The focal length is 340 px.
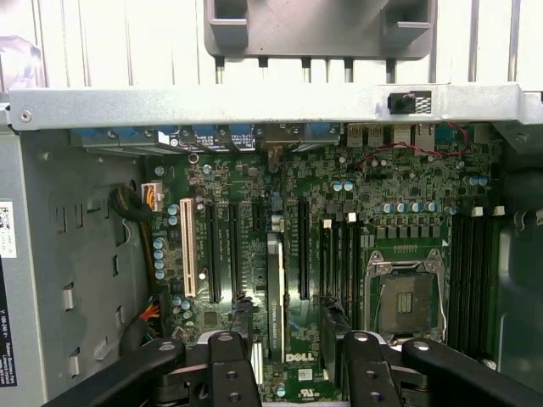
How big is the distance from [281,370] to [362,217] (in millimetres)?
165

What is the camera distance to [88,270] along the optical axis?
0.204 meters

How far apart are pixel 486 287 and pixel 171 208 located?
0.989ft

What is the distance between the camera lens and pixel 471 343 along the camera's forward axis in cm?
31.9

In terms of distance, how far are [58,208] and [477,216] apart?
0.327 meters

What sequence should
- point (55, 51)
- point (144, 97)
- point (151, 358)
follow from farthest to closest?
point (55, 51)
point (144, 97)
point (151, 358)

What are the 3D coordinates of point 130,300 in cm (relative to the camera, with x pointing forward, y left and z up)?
(26.5, 11.2, -7.4)

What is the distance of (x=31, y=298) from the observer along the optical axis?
0.155m

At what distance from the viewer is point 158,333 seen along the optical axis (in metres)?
0.282

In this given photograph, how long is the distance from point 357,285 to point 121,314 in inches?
7.91

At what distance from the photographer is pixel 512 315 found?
0.991 feet

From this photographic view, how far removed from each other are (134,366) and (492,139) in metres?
0.338

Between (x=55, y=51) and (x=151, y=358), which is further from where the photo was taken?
(x=55, y=51)

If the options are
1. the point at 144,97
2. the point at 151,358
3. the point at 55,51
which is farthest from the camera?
the point at 55,51

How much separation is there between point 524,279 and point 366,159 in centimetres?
17.2

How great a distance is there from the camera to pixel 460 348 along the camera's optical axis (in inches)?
12.51

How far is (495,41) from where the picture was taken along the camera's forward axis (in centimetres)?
31.3

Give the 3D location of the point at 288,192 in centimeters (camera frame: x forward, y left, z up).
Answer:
(29.9, -1.5, 1.3)

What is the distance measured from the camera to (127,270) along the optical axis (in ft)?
0.859

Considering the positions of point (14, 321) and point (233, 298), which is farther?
point (233, 298)

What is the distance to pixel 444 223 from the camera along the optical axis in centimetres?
30.8

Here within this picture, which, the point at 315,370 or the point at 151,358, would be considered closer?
the point at 151,358

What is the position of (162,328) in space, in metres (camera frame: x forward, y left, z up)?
(0.284, 0.092, -0.104)
